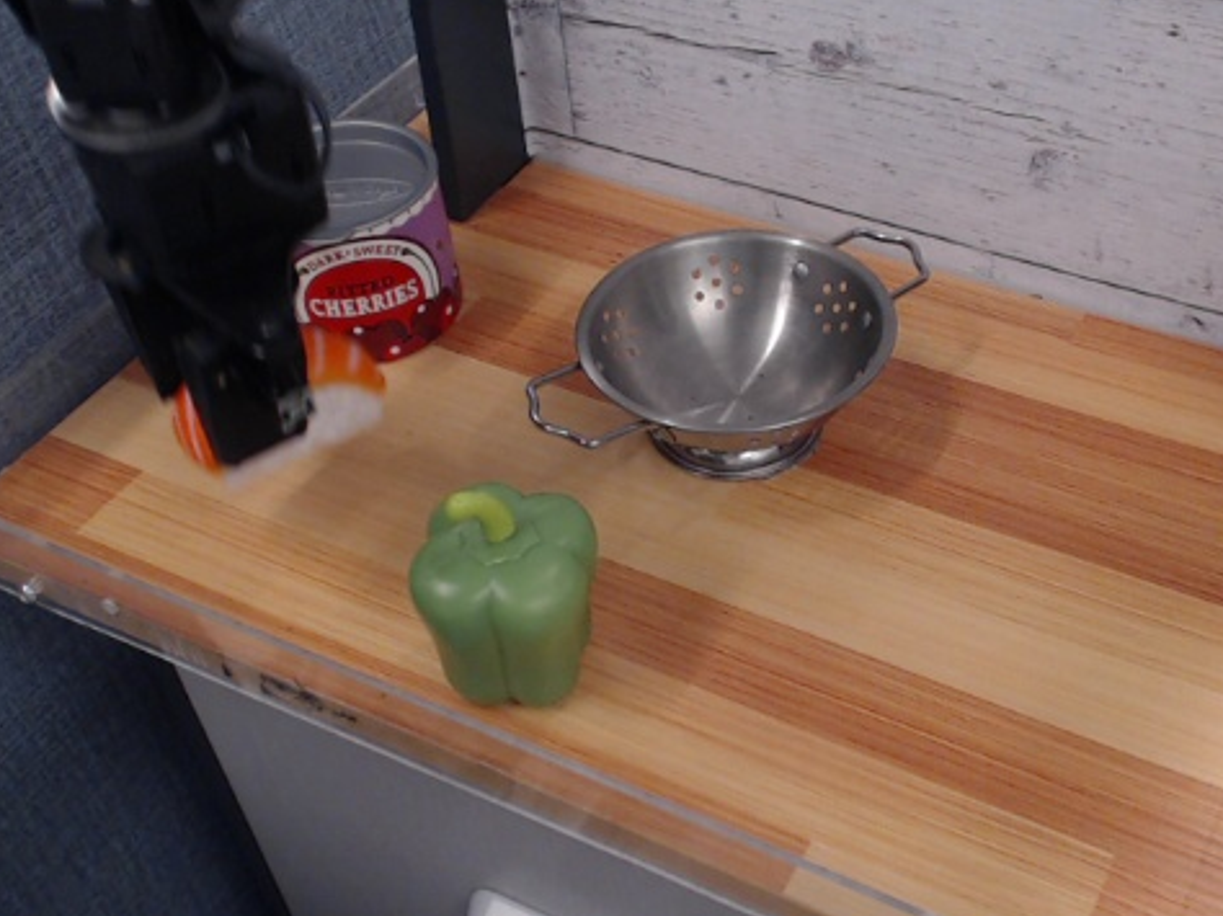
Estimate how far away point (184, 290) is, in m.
0.394
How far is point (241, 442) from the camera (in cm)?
41.8
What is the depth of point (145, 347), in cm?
44.2
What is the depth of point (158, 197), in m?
0.376
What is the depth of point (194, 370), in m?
0.401
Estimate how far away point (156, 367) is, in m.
0.449
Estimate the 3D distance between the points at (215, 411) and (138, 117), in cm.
7.8
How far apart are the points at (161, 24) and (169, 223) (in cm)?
5.3
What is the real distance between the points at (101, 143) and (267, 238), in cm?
5.3
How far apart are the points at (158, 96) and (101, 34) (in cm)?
1.8
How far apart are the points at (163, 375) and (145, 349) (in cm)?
1.2
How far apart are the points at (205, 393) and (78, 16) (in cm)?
9.9
